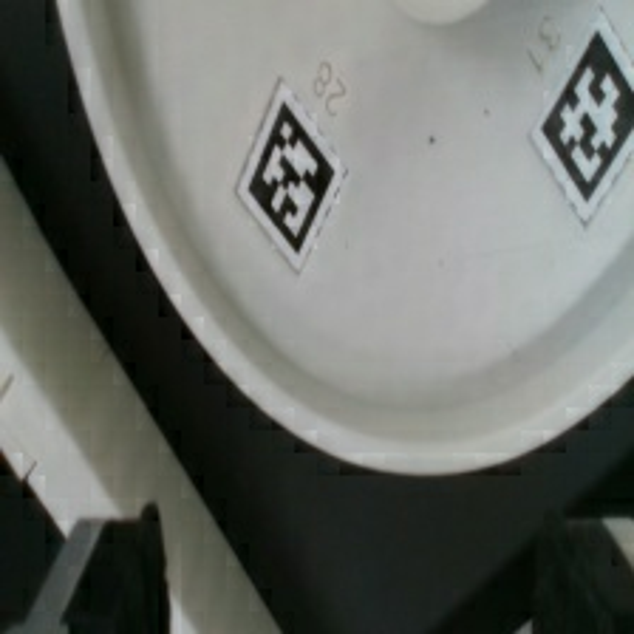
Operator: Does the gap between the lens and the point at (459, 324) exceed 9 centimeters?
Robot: Yes
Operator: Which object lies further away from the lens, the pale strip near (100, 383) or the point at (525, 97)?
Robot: The pale strip near (100, 383)
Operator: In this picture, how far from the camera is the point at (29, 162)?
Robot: 15 centimeters
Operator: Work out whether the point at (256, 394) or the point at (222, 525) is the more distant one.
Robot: The point at (222, 525)
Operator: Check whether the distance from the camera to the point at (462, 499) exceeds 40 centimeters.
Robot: No
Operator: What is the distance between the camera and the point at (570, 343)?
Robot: 14 centimeters
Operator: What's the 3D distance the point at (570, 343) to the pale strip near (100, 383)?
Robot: 16 centimeters
